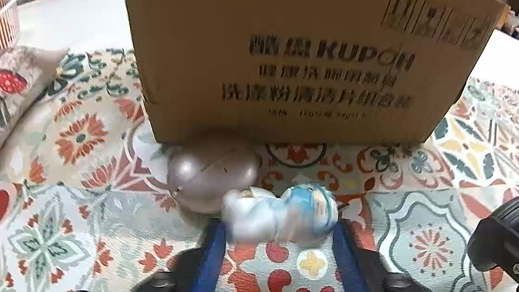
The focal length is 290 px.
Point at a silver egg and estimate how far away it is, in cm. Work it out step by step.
Location: (210, 166)
Endpoints: (174, 199), (247, 142)
Span in pixels = sqrt((247 - 174)^2 + (199 - 142)^2) = 93 px
Physical span: about 6.0 cm
Distance from the camera = focal length * physical span / span in pixels = 290 * 6.0 / 93 = 18.7 cm
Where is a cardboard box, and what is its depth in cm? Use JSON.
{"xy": [270, 28], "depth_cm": 13.8}
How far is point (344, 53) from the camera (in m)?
0.155
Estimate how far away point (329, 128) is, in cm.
20.9
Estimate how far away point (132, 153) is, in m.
0.202
